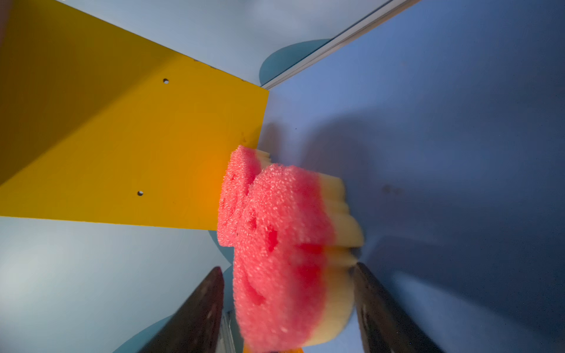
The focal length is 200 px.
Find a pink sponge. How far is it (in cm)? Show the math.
Position in the image: (248, 161)
Endpoints: (217, 234), (255, 149)
Size in the image = sqrt((255 - 217)^2 + (234 - 149)^2) = 93 px
Physical size: about 10.4 cm
Depth = focal length * physical size / size in the image = 200 * 10.4 / 93 = 22.4 cm
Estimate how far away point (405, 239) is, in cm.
8.6
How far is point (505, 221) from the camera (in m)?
0.06
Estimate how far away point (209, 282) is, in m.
0.08
